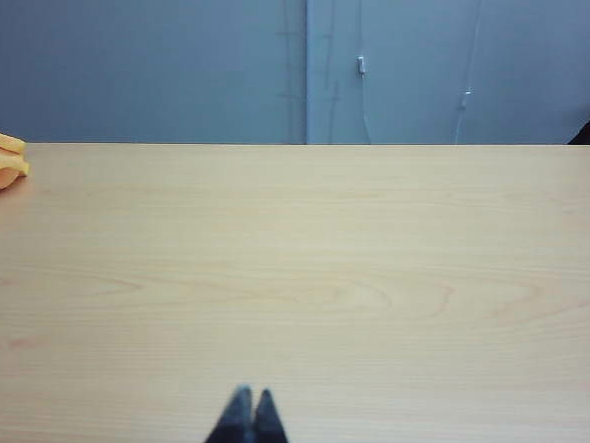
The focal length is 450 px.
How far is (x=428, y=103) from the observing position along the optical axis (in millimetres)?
2000

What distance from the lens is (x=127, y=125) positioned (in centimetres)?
206.1

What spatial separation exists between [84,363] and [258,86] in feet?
5.87

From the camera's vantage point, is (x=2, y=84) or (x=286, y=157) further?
(x=2, y=84)

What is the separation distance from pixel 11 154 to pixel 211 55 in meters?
1.42

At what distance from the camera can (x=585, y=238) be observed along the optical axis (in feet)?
1.49

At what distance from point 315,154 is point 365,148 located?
3.21 inches

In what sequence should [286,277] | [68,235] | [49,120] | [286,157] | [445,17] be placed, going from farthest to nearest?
[49,120] → [445,17] → [286,157] → [68,235] → [286,277]

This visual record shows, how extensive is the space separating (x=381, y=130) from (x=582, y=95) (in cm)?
85.0

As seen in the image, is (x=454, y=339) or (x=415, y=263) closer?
(x=454, y=339)

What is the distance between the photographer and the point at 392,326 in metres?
0.34

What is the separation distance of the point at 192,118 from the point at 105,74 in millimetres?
393

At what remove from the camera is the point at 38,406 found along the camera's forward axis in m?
0.29

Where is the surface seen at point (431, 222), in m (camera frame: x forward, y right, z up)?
(0.490, 0.148, -0.001)

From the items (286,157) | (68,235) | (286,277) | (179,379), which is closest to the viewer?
(179,379)

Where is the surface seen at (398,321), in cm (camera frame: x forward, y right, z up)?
(34.9, 8.0, -7.7)

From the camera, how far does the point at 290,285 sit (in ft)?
1.29

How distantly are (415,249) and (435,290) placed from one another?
66 millimetres

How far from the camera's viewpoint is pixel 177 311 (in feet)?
1.21

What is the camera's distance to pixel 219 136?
208.6 centimetres

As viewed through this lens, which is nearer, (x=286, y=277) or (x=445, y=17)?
(x=286, y=277)

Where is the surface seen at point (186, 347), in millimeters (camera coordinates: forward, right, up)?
(331, -79, -92)

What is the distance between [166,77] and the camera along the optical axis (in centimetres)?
195.2
